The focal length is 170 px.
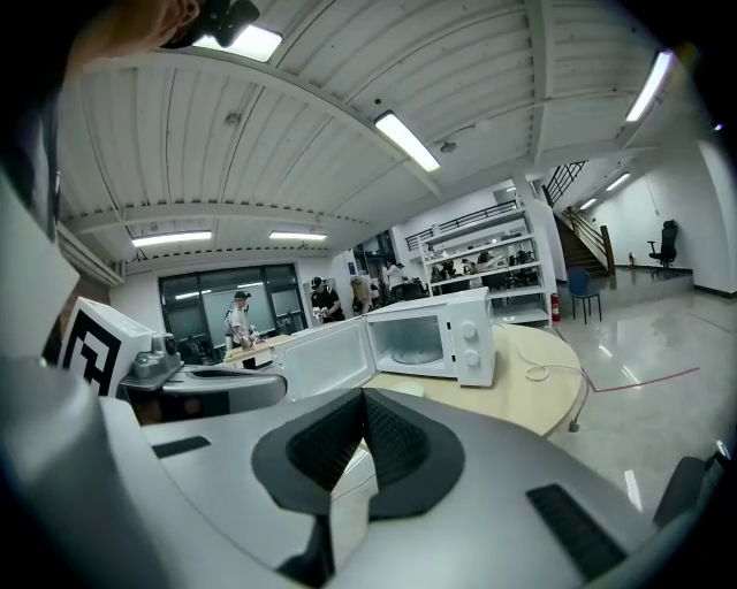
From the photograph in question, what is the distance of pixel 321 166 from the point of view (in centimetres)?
190.7

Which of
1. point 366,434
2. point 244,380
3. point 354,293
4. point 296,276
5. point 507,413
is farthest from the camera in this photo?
point 354,293

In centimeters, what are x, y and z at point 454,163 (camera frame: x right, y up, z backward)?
(145.4, 228.0, -223.1)

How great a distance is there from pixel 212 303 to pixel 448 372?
15.403 feet

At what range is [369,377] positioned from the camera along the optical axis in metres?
0.664

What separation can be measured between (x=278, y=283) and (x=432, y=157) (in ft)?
14.481

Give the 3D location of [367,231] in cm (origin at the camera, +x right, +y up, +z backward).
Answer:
(6.6, 186.7, -438.1)

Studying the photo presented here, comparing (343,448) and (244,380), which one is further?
(244,380)

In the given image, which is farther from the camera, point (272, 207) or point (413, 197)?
point (413, 197)

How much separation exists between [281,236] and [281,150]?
1.588 m

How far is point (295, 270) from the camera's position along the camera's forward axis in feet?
15.639

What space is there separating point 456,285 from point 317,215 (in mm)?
3072

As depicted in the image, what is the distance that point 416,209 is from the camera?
3483 millimetres

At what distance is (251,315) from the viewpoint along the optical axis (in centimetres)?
388.8

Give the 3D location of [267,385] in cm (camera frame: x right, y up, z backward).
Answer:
(-8.1, -6.9, -12.7)

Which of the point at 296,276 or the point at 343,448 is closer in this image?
the point at 343,448

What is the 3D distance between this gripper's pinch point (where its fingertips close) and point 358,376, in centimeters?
57.4

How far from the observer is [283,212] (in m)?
2.633

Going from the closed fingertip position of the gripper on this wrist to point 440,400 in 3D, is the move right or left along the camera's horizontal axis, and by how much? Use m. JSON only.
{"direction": "right", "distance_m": 0.216}

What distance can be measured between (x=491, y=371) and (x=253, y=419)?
1.703 feet

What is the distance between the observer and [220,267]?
132.02 inches

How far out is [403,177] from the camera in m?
2.513

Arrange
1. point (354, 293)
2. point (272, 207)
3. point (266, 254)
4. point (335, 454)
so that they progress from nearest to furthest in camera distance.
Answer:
point (335, 454) < point (272, 207) < point (266, 254) < point (354, 293)

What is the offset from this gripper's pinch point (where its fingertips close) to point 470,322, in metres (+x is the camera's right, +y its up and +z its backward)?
(0.271, 0.003, -0.294)

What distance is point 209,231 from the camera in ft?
6.267

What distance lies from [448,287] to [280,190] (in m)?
3.418

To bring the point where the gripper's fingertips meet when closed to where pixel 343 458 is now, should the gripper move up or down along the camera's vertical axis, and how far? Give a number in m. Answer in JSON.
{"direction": "down", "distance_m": 0.033}
